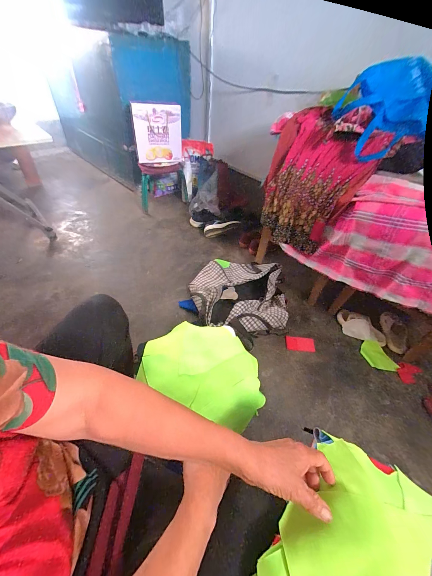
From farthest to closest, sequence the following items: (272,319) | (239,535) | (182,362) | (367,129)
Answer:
(272,319) → (367,129) → (182,362) → (239,535)

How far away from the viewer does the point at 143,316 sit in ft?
3.651

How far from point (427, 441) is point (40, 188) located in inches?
101.64

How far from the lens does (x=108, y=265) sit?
1303 millimetres

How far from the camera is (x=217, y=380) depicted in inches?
24.06

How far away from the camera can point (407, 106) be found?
76.1 cm

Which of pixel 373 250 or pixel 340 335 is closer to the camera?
pixel 373 250

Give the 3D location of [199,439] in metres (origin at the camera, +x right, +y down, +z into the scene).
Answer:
(-0.020, 0.185, 0.288)

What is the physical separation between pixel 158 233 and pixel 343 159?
1.125 m

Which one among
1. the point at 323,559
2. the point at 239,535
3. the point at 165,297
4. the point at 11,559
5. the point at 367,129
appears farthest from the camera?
the point at 165,297

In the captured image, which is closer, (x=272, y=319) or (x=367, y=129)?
(x=367, y=129)

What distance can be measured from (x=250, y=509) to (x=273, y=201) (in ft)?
3.361

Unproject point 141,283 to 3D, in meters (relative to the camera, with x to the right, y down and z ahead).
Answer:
(-0.400, -0.026, 1.259)

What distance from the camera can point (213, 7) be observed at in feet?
3.692

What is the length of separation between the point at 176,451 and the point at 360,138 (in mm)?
1029

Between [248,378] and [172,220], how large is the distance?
1.338 metres

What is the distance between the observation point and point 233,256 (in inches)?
58.51

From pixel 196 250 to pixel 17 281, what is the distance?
0.966m

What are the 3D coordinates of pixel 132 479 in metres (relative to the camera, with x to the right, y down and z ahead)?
(-0.131, 0.302, 0.372)

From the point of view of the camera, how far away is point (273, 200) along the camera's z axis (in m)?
1.049

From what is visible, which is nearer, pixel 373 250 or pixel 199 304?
pixel 373 250

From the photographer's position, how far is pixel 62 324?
1.832ft

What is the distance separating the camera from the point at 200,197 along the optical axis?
1677 mm
